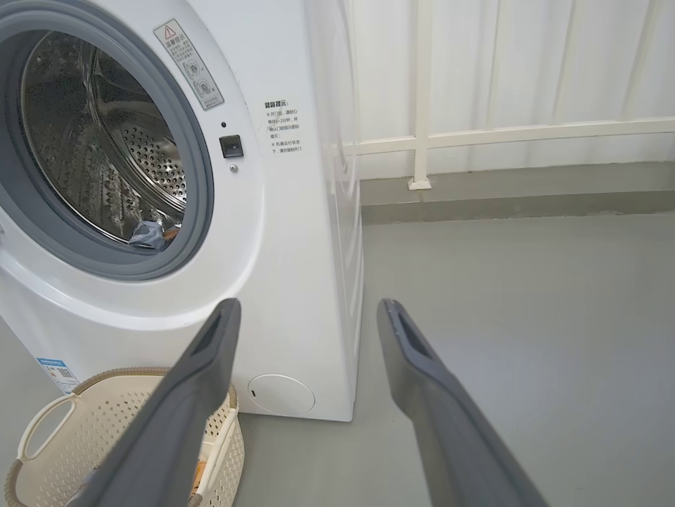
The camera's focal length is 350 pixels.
Is the spot at pixel <638, 95> less than 140 cm out from the lens? Answer yes or no.
yes
Guess how far the spot at pixel <422, 70> is from the lens. [cm] Number only.
99.3
Estimate the camera's range to the spot at pixel <28, 160>. [cm] Number only.
44.6
Depth estimate for the spot at pixel <615, 347>, please. [cm] Number only.
67.1
Who's farther from the camera here, the spot at pixel <339, 148> or the spot at pixel <129, 179>?
spot at pixel <129, 179>
How far from the camera would you say the spot at pixel <273, 305> is? [cm] Number only.
43.7
Please estimate how far the spot at pixel <28, 160> lies from the spot at pixel <615, 347>. [cm] Number only.
103.1
need distance the spot at pixel <638, 95> to the spot at pixel <273, 305>
[cm] Number only.
120.1
